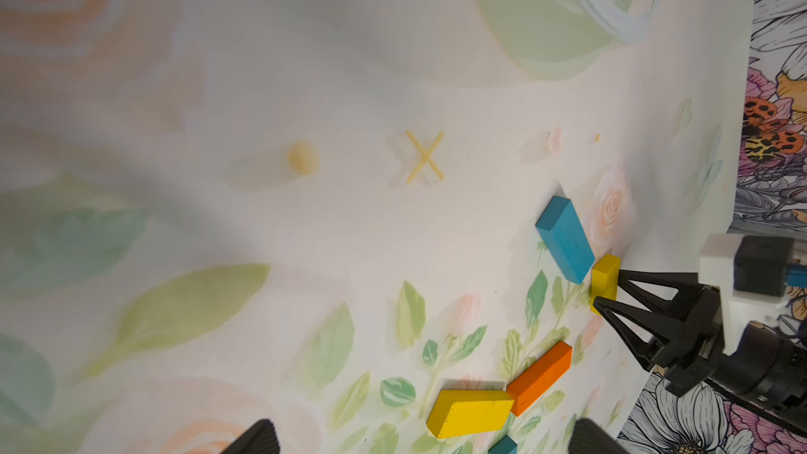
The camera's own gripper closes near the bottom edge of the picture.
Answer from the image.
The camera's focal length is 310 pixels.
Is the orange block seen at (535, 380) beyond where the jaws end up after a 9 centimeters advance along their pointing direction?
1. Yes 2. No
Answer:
1
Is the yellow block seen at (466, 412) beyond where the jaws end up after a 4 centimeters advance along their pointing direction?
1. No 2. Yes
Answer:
2
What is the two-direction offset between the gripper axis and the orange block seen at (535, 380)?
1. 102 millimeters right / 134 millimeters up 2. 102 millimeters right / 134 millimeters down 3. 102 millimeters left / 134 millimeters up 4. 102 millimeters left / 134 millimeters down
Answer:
2
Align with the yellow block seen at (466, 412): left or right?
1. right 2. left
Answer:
1
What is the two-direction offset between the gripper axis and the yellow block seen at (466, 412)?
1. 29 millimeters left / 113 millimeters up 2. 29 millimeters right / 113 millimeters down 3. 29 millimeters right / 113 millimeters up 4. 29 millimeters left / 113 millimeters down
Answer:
2
